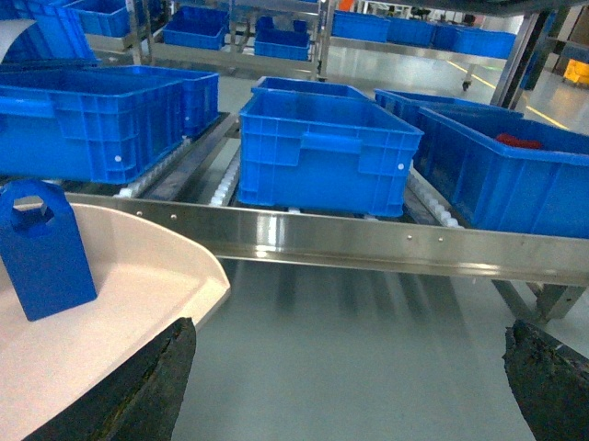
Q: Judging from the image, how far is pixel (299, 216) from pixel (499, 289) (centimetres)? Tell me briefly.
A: Measured in 3D, the distance from pixel (299, 216) to pixel (499, 289) is 78.9 centimetres.
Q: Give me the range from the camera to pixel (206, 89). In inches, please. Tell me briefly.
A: Pixel (206, 89) is at a depth of 47.9 inches.
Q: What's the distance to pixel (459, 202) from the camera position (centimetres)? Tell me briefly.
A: The depth of pixel (459, 202) is 77.1 centimetres.
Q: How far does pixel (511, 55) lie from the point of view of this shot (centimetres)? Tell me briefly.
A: The depth of pixel (511, 55) is 122.8 centimetres.
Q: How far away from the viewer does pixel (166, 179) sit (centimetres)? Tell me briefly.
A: In camera coordinates, pixel (166, 179) has a depth of 76.5 centimetres.
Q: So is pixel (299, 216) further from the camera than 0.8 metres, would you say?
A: no
